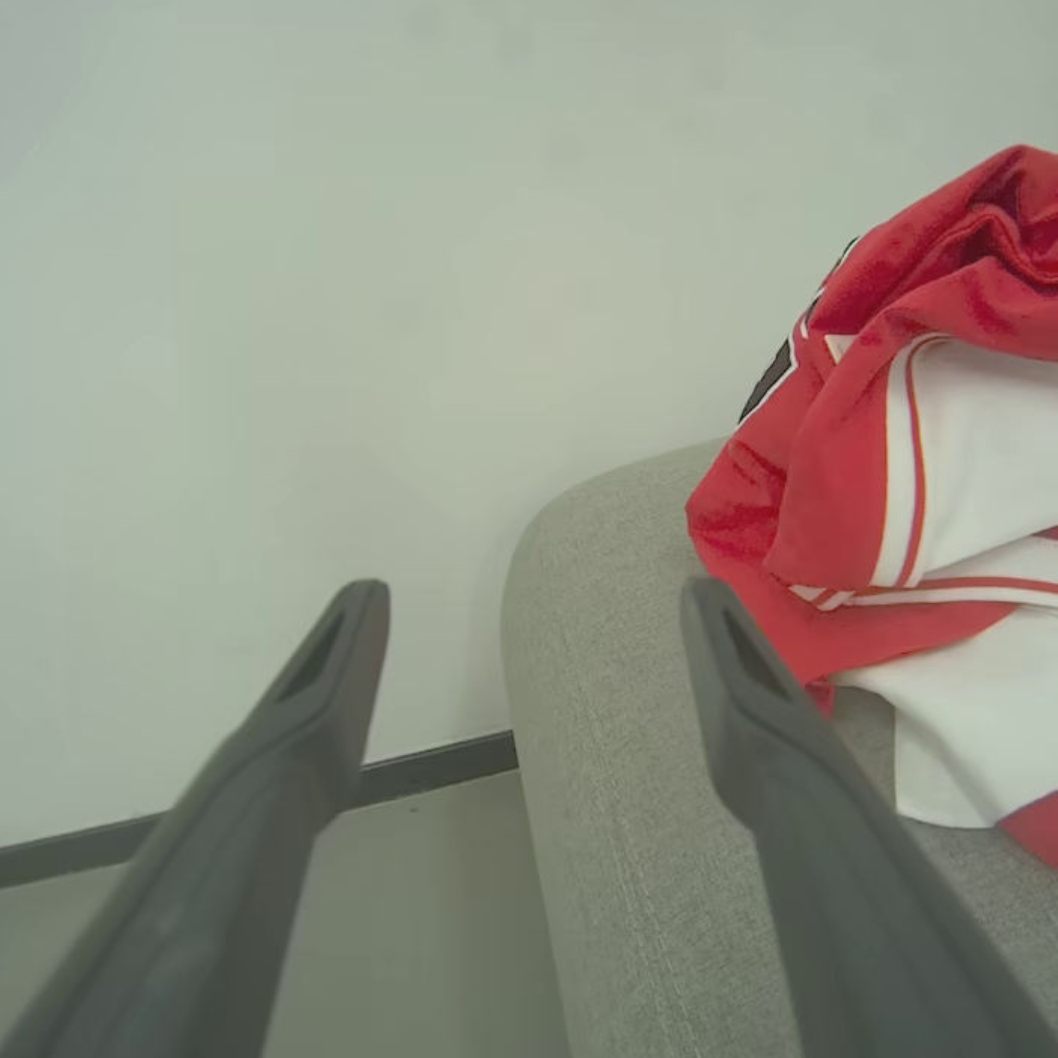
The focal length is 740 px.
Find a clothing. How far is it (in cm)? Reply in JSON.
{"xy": [975, 537], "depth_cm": 24.0}
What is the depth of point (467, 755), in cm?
73.6
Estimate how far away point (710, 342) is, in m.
0.556
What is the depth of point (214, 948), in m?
0.061
